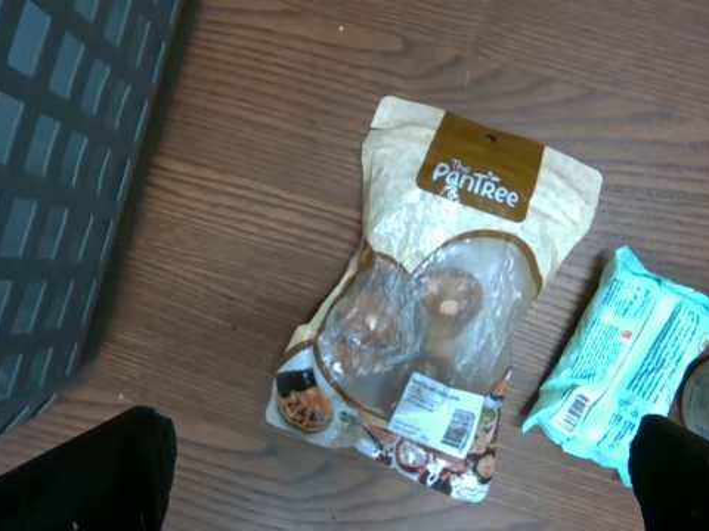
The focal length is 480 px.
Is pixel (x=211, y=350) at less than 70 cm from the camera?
Yep

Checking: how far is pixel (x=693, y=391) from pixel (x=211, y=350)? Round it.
From pixel (x=693, y=391) to pixel (x=211, y=350) it is 31 cm.

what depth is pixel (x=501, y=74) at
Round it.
In this image, the depth of pixel (x=501, y=74) is roughly 32 cm.

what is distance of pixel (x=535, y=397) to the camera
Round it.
Pixel (x=535, y=397) lies at roughly 30 cm from the camera.

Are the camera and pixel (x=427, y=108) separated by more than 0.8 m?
Nope

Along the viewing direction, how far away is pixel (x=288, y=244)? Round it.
Pixel (x=288, y=244) sits 32 cm from the camera.

